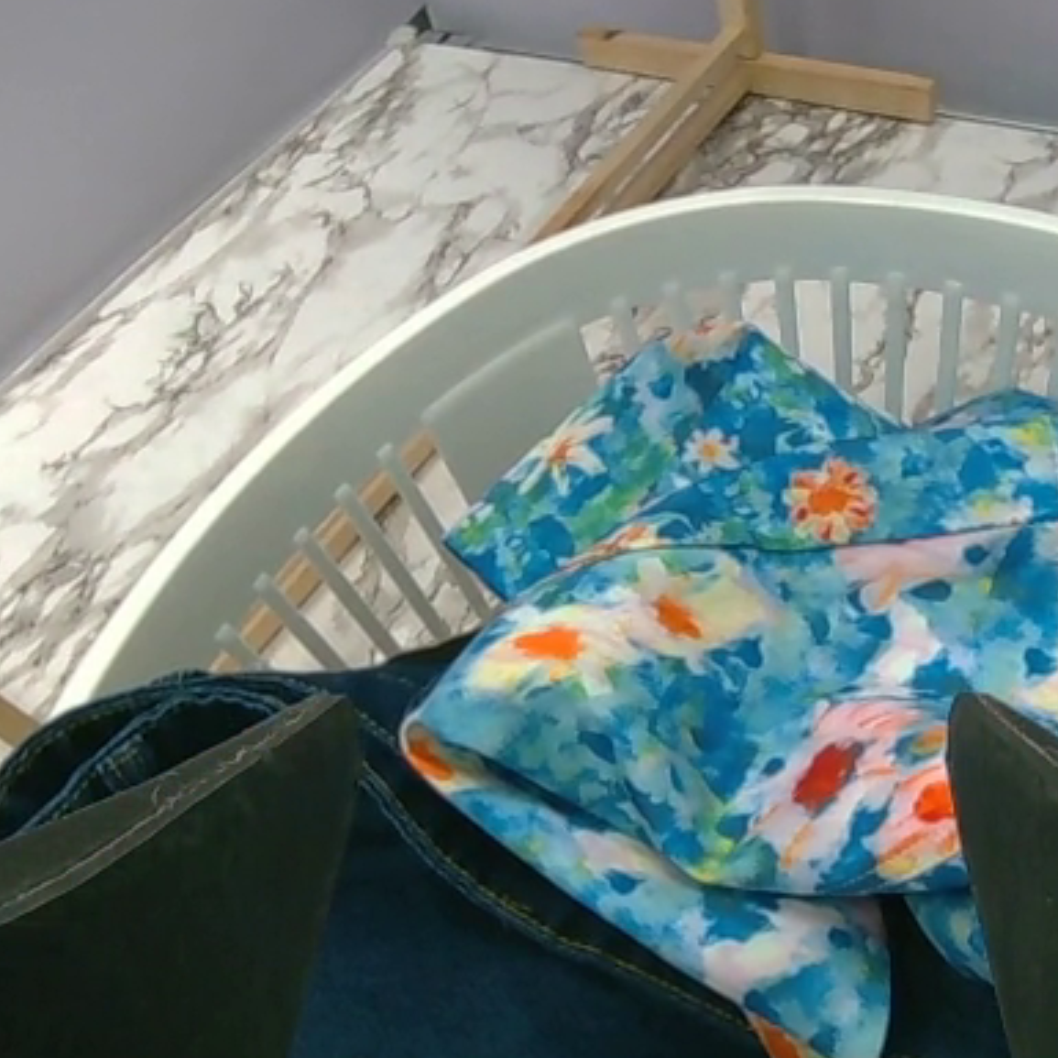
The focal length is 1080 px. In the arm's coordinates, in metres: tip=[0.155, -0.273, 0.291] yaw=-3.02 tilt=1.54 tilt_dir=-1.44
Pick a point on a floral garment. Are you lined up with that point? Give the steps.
Floral garment: at (765, 600)
Where the gripper would land, going straight down: (752, 1013)
Error right in the image ~ 0.009 m
Error up in the image ~ 0.114 m
Image right, in the arm's axes = (cos(yaw), sin(yaw)) = (cos(-3.02), sin(-3.02)) = (-0.993, -0.121)
Image up, in the arm's axes = (-sin(yaw), cos(yaw)) = (0.121, -0.993)
Move = error right * image right + error up * image up = 0.009 * (-0.993, -0.121) + 0.114 * (0.121, -0.993) = (0.005, -0.114) m
New position = tip + move = (0.155, -0.273) + (0.005, -0.114) = (0.160, -0.387) m
Distance to move = sqrt(0.005**2 + (-0.114)**2) = 0.114 m
Lined up (within 0.02 m)? 0.114 >= 0.02, so no
